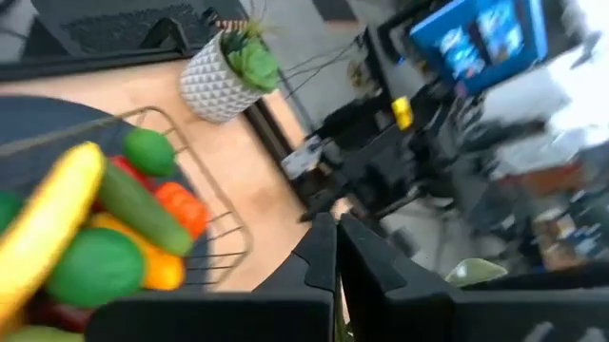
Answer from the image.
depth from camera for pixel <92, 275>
25.0cm
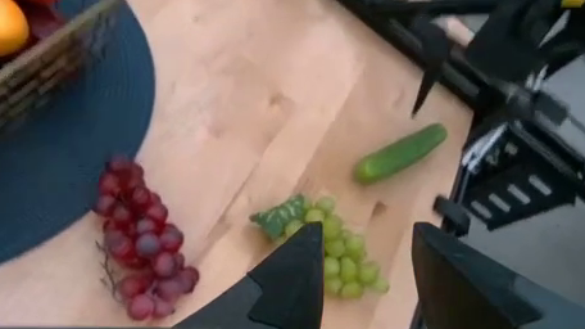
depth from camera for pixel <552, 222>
188.6cm
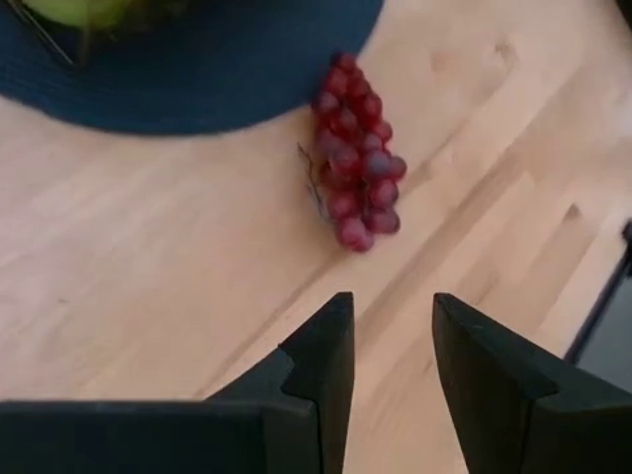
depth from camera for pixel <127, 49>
26.4cm
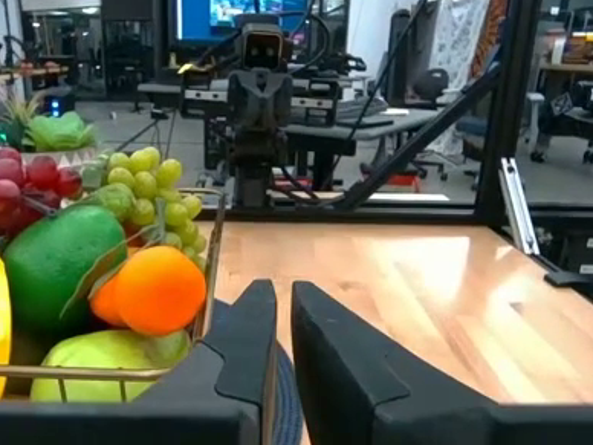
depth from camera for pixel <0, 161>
27.1cm
